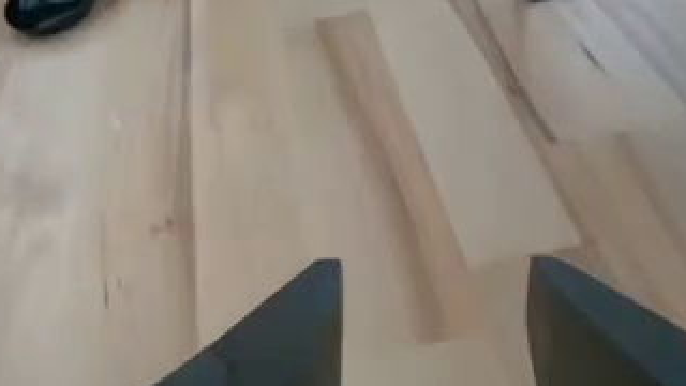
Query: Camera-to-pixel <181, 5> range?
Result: 38.6 centimetres
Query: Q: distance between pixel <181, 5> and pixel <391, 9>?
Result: 11.8 centimetres
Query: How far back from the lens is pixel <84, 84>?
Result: 34.1 centimetres
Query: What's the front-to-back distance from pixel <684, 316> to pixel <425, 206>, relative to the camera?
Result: 4.5 centimetres
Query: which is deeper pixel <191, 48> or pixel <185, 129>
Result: Pixel <191, 48>
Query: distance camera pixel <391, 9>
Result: 35.9 centimetres
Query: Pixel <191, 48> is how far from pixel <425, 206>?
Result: 16.3 centimetres
